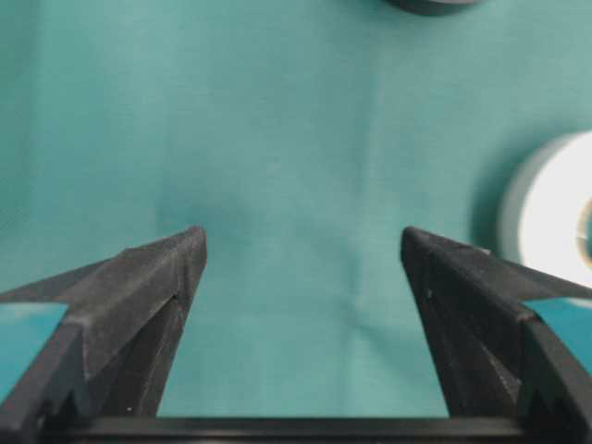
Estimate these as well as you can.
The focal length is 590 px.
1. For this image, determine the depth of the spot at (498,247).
23.2 cm
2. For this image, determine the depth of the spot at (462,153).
22.8 cm
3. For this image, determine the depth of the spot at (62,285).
10.9 cm
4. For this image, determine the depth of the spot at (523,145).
23.1 cm
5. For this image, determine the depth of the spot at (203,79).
21.4 cm
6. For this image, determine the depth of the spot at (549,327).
9.2 cm
